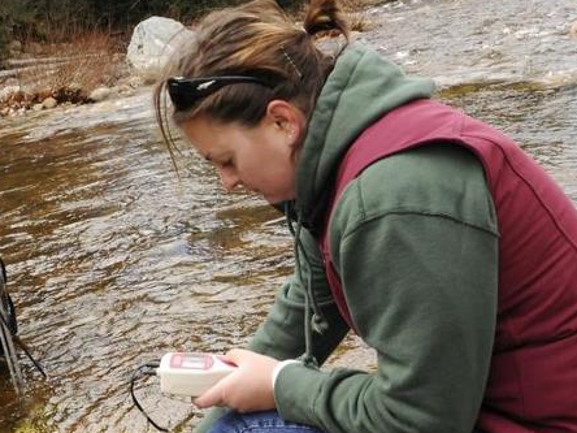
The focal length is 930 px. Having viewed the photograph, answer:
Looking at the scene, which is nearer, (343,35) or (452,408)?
(452,408)

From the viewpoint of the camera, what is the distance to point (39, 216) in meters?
7.03

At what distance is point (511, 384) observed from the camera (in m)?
1.58

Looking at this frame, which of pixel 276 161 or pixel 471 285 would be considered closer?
pixel 471 285

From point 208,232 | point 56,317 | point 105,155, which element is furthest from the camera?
point 105,155

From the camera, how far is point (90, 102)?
1456 centimetres

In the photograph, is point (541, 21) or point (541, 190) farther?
point (541, 21)

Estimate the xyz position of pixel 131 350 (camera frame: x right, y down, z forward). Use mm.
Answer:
(-683, 588, 4062)

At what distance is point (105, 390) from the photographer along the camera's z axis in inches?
144

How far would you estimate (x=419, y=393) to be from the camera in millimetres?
1466

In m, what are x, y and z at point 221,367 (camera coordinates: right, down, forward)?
(-0.14, 0.31, 1.89)

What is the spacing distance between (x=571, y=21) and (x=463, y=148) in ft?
45.5

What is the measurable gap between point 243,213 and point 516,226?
4622mm

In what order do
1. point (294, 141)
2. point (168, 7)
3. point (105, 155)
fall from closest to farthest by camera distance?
point (294, 141) → point (105, 155) → point (168, 7)

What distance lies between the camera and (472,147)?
1461mm

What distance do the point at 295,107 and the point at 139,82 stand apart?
14198 mm

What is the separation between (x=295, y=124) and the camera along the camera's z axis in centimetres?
166

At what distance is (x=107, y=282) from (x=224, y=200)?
5.35 ft

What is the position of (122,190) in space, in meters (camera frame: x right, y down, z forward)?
(-1.33, -0.20, 7.56)

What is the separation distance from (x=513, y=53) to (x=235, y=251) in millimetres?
7776

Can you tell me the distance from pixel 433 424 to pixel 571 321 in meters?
0.30

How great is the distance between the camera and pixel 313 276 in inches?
79.4

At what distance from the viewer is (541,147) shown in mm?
6580
